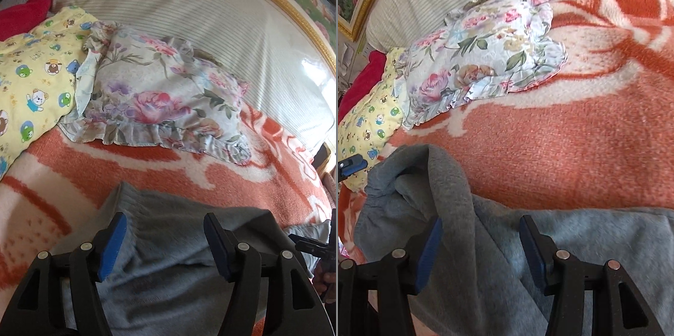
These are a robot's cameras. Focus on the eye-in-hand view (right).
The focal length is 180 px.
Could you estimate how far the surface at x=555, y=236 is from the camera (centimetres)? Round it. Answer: 12
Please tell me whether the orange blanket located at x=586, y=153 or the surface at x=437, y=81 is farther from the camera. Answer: surface at x=437, y=81
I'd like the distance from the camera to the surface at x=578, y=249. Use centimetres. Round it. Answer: 11
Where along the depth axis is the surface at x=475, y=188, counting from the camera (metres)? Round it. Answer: 0.23
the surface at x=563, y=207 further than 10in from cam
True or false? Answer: false
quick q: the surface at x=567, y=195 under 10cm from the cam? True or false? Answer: false
